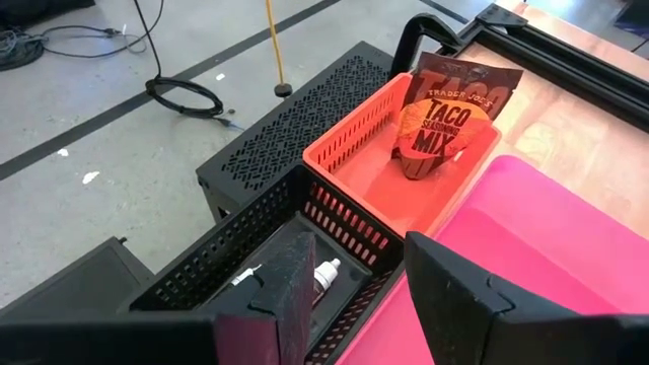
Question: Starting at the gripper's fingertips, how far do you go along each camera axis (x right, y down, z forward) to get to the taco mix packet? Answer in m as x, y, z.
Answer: (0.091, -0.091, 0.137)

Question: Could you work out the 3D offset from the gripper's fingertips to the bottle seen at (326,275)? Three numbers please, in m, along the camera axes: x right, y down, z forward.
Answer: (-0.011, 0.048, 0.136)

